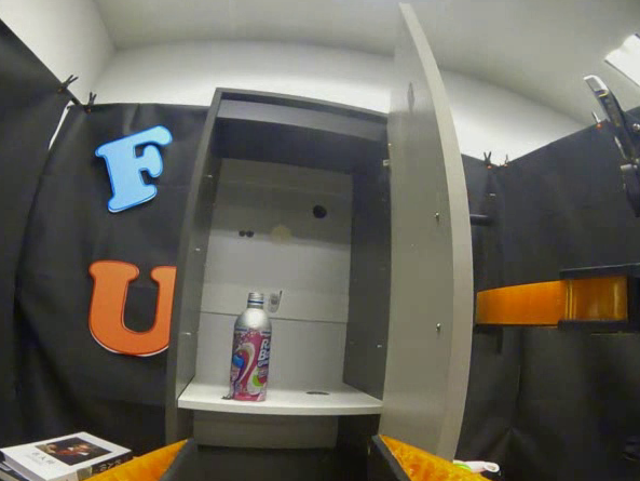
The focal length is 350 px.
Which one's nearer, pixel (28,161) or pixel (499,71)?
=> pixel (28,161)
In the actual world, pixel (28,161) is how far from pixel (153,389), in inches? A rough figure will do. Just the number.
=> 34
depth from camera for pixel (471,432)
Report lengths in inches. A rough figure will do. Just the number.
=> 37
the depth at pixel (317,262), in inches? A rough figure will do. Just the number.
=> 32
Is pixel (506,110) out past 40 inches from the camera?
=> yep
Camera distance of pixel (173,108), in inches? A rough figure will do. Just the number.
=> 43
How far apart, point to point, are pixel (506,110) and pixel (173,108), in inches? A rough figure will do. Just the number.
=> 78
